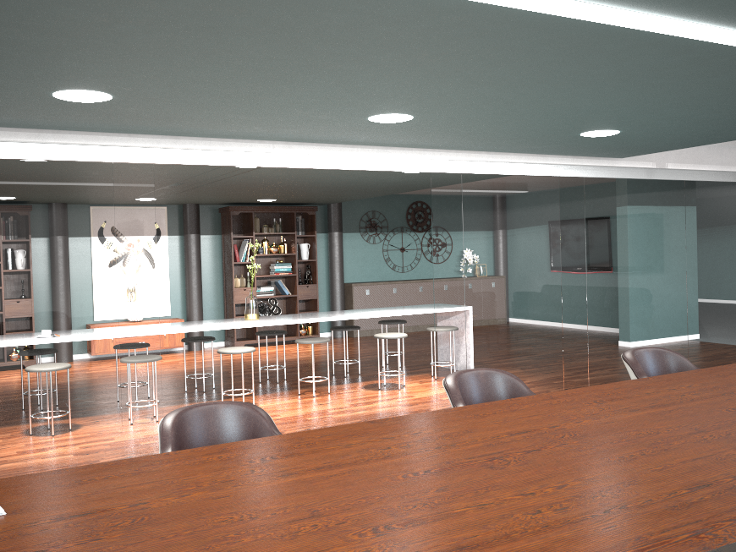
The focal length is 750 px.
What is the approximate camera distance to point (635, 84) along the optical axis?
11.1 ft

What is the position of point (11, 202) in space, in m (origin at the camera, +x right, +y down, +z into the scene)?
(-1.99, -0.41, 4.21)

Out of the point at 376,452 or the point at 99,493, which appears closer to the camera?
the point at 99,493

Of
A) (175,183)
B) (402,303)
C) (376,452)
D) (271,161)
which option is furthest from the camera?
(402,303)

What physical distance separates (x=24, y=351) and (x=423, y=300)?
8.26 metres

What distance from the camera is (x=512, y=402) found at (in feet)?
9.46

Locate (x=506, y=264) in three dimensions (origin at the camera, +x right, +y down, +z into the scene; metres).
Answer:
(1.09, -0.09, 5.90)

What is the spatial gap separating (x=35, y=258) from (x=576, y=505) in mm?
3528

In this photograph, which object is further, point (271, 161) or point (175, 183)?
point (175, 183)

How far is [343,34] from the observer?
8.19 ft

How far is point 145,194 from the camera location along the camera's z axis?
4.56 meters

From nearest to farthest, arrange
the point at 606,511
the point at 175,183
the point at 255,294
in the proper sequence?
1. the point at 606,511
2. the point at 175,183
3. the point at 255,294

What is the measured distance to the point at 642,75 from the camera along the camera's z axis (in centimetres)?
323

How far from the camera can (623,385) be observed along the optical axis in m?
3.17

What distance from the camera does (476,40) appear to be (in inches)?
103

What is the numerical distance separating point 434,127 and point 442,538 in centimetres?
323

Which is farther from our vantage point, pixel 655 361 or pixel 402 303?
pixel 402 303

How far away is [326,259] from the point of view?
38.1 feet

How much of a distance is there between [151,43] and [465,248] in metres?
3.54

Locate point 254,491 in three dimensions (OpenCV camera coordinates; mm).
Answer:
(-287, 545, 1907)

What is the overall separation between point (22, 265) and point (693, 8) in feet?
11.8

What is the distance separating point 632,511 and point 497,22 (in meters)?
1.54

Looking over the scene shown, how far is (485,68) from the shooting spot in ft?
9.95
